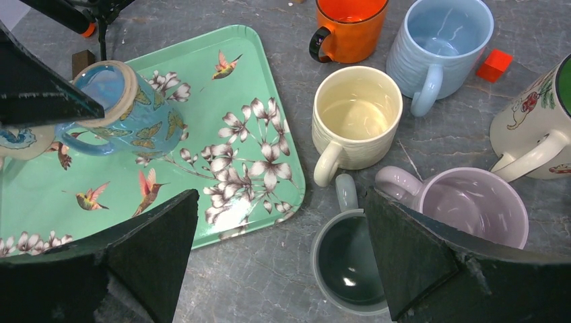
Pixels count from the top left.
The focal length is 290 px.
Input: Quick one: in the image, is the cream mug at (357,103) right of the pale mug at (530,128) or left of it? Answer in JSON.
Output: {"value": "left"}
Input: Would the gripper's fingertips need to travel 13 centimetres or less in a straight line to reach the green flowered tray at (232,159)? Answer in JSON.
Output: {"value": false}
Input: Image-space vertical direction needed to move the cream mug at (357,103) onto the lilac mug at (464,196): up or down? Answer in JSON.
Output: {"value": "down"}
